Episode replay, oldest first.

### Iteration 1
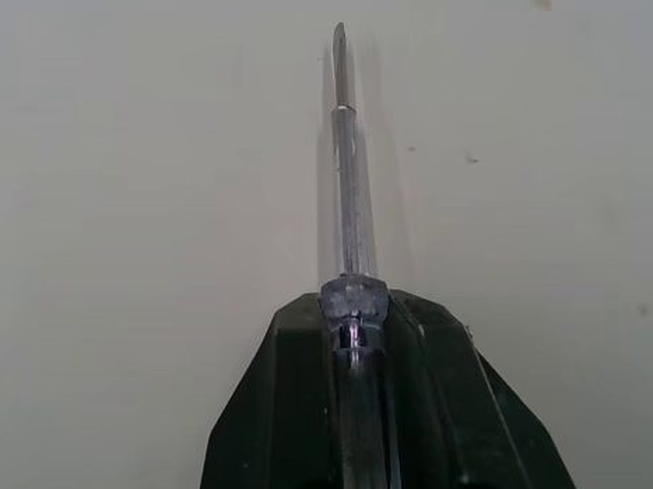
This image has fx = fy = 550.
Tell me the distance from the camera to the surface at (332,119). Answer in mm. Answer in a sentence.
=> The estimated depth of the surface at (332,119) from the camera is 118 mm.
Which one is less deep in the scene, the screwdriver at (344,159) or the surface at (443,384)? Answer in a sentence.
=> In the depth comparison of the screwdriver at (344,159) and the surface at (443,384), the closer one is the surface at (443,384).

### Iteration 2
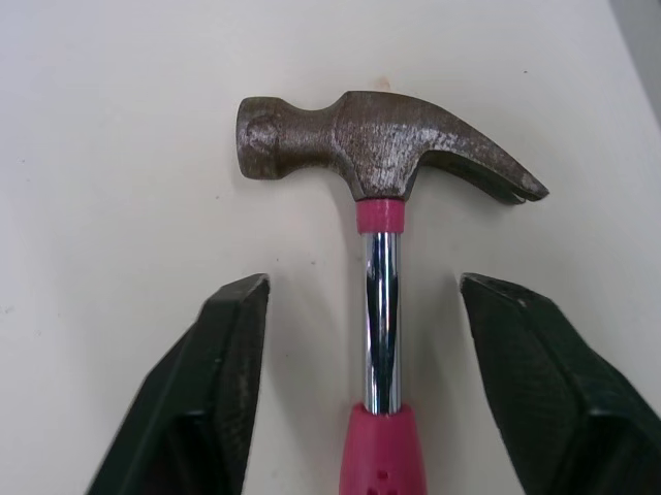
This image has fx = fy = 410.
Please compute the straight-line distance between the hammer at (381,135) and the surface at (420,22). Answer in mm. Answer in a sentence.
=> The actual distance between the hammer at (381,135) and the surface at (420,22) is close to 37 mm.
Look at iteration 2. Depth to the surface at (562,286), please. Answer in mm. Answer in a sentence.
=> The z-distance from the camera to the surface at (562,286) is 105 mm.
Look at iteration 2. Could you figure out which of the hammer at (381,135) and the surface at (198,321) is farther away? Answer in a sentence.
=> Ranking the hammer at (381,135) and the surface at (198,321) by depth, the farther comes out as the hammer at (381,135).

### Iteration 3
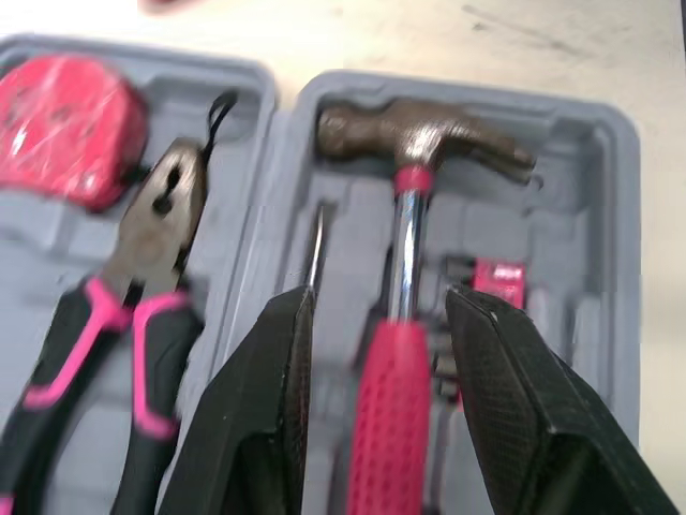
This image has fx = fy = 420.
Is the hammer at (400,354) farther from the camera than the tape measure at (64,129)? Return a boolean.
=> False
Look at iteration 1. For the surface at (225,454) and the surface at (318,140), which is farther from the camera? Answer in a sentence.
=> When the surface at (225,454) and the surface at (318,140) are compared by camera distance, the farther is the surface at (318,140).

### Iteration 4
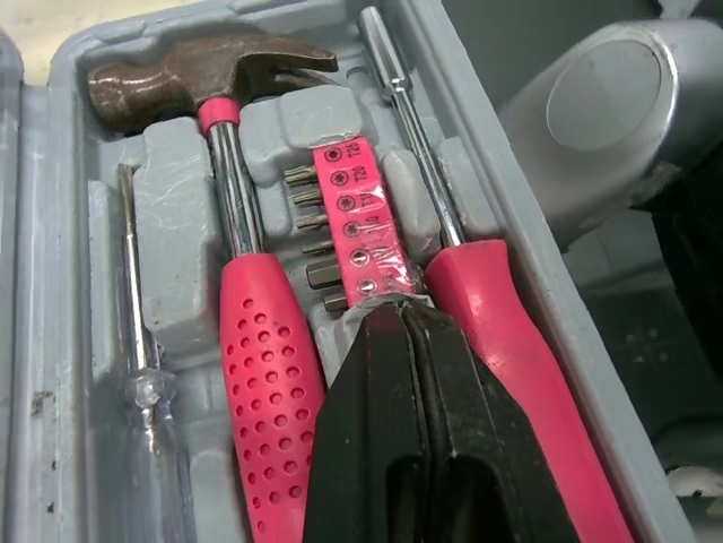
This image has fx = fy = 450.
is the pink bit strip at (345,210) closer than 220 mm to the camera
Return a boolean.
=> True
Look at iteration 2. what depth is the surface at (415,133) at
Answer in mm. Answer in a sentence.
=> The camera is separated from the surface at (415,133) by 99 mm.
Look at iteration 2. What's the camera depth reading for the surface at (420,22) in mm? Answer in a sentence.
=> The distance from the camera to the surface at (420,22) is 109 mm.
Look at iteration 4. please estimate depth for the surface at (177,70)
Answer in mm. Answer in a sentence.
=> The camera is separated from the surface at (177,70) by 130 mm.
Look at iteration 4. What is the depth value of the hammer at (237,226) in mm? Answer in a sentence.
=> The camera depth at the hammer at (237,226) is 114 mm.
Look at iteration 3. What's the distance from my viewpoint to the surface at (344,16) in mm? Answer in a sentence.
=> Relative to the camera, the surface at (344,16) sits at a depth of 181 mm.
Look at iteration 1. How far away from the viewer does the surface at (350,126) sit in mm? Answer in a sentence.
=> The estimated depth of the surface at (350,126) from the camera is 115 mm.
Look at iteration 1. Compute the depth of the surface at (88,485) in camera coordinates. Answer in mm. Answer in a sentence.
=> Seen from the camera, the surface at (88,485) lies at a depth of 87 mm.
